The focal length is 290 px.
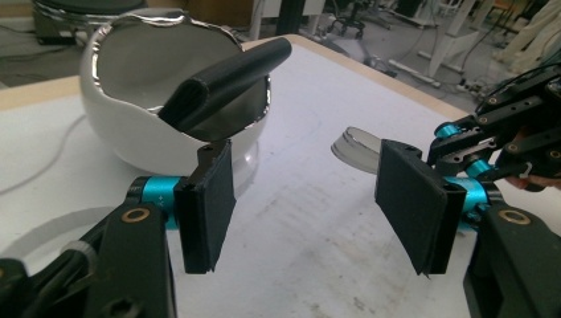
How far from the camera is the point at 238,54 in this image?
0.178m

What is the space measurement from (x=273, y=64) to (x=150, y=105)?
0.130 m

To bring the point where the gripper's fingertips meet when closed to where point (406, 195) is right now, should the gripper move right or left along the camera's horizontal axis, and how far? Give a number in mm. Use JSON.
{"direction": "right", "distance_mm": 29}

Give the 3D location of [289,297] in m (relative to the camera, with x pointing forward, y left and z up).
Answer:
(0.191, -0.006, -0.092)

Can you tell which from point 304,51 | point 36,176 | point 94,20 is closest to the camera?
point 36,176

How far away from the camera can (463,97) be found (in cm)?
228.1

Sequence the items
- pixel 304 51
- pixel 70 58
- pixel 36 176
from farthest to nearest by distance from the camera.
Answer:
pixel 70 58 → pixel 304 51 → pixel 36 176

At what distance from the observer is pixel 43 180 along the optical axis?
8.06 inches

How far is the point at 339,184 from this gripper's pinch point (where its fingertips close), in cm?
18.0

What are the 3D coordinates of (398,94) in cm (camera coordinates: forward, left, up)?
(49.0, -20.2, 11.0)

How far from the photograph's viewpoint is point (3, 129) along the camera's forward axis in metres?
0.249

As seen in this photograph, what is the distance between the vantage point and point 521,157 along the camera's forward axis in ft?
0.639

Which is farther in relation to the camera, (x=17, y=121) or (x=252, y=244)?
(x=17, y=121)

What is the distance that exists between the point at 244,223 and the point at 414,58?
3.085 m

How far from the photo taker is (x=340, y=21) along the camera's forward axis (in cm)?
300.4

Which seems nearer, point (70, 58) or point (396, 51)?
point (70, 58)

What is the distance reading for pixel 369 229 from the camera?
249mm

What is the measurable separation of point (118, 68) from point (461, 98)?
258.8cm

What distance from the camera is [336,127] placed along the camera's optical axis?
365mm

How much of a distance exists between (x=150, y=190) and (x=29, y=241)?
0.157 meters

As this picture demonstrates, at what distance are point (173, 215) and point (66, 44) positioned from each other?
2.106 m

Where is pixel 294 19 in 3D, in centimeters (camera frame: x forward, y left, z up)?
(126.7, -6.0, 61.8)

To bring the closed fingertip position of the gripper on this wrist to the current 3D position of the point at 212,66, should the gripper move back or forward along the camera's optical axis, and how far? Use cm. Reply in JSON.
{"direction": "forward", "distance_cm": 4.5}

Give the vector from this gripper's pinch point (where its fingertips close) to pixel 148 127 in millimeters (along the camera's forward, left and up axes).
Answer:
(56, 87, 26)

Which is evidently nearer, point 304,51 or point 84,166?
point 84,166

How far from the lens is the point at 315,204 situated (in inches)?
10.18

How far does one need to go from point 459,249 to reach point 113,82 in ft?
1.053
